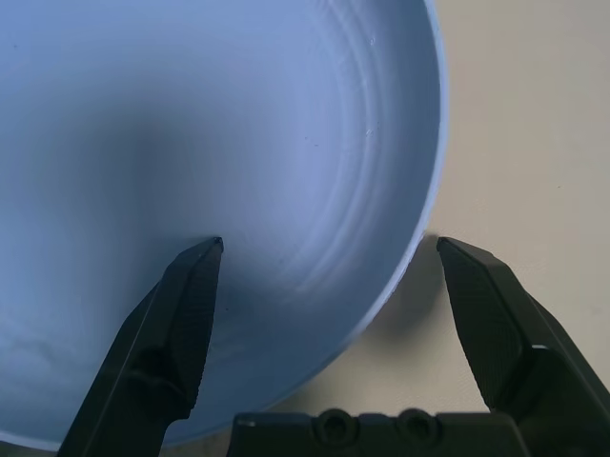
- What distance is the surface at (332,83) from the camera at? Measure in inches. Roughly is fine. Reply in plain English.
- The range from the camera to the surface at (332,83) is 6 inches.
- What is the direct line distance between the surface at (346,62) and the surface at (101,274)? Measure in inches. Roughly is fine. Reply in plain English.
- Taking depth into account, the surface at (346,62) and the surface at (101,274) are 5 inches apart.
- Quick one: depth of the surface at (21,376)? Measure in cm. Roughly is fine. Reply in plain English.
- The distance between the lens and the surface at (21,376) is 14 centimetres.
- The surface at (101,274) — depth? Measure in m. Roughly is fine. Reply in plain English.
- From the lens, the surface at (101,274) is about 0.14 metres away.
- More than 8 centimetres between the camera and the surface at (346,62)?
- Yes.
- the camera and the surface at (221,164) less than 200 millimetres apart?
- Yes.
